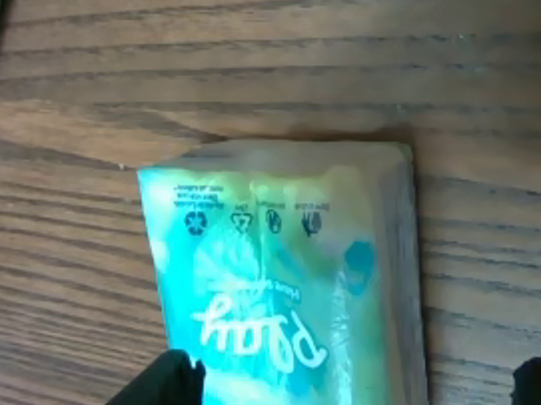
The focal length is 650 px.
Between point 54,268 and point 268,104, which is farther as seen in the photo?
point 54,268

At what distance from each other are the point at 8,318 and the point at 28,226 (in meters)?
0.031

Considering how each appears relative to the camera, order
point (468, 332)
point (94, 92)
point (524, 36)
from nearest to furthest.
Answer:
point (524, 36) → point (468, 332) → point (94, 92)

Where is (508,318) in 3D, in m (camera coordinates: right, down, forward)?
(0.051, 0.025, 0.136)

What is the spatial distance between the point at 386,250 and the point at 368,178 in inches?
0.59

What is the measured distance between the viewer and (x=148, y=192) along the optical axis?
0.437ft

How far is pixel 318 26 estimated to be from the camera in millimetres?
134

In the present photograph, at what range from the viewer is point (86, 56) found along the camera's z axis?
0.529ft

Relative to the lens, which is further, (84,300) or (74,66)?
(84,300)

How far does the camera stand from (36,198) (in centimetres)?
18.1

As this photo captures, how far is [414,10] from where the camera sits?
125 mm

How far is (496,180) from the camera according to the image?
12.8 centimetres

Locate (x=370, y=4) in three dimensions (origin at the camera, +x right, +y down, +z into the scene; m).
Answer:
(0.020, -0.040, 0.128)

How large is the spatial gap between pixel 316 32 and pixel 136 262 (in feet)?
0.252

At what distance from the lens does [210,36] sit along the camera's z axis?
14.6 cm

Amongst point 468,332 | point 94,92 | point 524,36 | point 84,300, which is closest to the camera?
point 524,36

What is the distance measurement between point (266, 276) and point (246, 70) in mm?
48

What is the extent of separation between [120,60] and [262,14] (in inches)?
1.52

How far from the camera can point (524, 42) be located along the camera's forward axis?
0.385 feet

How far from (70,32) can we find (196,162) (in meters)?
0.054

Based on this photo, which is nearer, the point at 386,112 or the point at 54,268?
the point at 386,112

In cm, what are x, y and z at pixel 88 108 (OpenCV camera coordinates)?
(-4.3, -2.3, 16.6)

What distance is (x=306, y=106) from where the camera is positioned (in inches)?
5.54
